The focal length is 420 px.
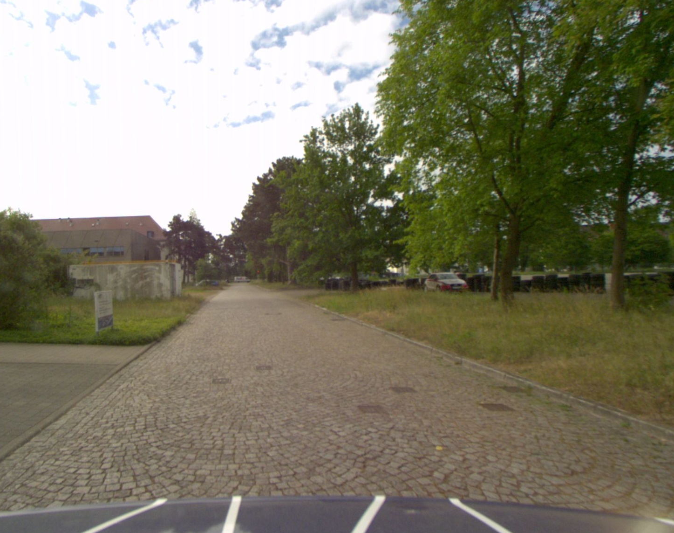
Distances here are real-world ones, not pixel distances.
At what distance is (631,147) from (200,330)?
11.5m

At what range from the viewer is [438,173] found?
13.5 metres

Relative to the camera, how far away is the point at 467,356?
27.7 ft

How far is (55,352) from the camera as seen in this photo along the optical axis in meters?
8.48

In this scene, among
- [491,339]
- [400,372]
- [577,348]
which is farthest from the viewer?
[491,339]

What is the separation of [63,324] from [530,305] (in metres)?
14.1

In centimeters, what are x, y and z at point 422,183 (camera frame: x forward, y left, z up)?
(1220, -204, 217)

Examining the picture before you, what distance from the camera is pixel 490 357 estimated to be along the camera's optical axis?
8057mm

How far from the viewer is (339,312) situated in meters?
17.8

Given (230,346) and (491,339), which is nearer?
(491,339)

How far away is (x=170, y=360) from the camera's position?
28.0ft

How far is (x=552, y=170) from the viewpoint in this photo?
9.57m

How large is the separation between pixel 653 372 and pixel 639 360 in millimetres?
1219

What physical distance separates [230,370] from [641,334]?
292 inches

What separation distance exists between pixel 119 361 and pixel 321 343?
5.08m

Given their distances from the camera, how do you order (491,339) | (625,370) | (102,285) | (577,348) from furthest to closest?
1. (102,285)
2. (491,339)
3. (577,348)
4. (625,370)

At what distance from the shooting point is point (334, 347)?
10.4 metres

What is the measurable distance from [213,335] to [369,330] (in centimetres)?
469

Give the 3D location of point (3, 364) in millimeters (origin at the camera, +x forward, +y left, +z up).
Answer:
(7032, 6573, -1925)

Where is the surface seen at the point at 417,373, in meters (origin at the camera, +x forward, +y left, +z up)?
(7.86, -1.27, -1.87)

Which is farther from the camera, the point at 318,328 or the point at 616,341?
the point at 318,328

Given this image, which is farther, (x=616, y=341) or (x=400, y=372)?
(x=616, y=341)

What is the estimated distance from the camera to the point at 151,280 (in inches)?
907
